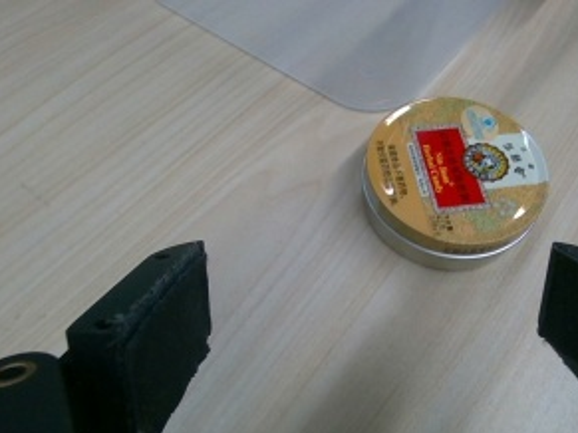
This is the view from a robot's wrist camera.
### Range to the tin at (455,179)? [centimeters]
That's 16.2 centimeters.

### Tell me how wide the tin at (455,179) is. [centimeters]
Around 7.0 centimeters, I'd say.

